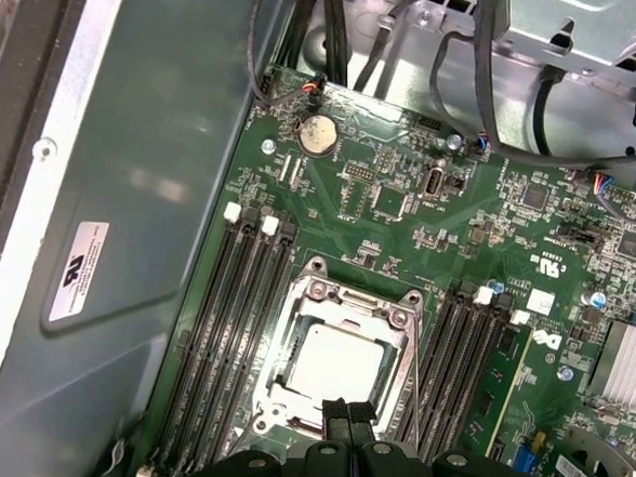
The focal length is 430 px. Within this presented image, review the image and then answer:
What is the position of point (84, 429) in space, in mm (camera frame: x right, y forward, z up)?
(-96, 173, -79)

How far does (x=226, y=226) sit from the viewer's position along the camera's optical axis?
0.738 ft

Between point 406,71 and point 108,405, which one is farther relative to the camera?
point 406,71

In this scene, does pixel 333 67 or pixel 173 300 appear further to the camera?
pixel 333 67

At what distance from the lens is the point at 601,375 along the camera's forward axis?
0.22 m

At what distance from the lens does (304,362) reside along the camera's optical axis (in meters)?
0.23

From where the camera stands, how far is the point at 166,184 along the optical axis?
0.17m

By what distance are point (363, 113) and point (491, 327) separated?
0.14 meters

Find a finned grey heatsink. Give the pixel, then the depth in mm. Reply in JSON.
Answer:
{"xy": [635, 367], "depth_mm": 218}

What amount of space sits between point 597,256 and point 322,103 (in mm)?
172

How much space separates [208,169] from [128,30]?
103 millimetres

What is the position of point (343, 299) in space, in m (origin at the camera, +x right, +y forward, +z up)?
(0.014, 0.227, -0.032)

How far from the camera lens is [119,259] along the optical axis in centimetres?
14.9

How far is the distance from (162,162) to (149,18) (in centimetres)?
5.2

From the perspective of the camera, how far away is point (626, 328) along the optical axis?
8.60 inches

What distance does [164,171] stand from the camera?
163 mm

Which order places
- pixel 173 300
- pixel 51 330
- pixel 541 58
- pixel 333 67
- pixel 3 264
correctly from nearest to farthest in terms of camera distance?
1. pixel 3 264
2. pixel 51 330
3. pixel 541 58
4. pixel 173 300
5. pixel 333 67

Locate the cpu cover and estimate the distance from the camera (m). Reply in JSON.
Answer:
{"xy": [398, 356], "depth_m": 0.228}

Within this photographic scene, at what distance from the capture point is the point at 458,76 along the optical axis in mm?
247
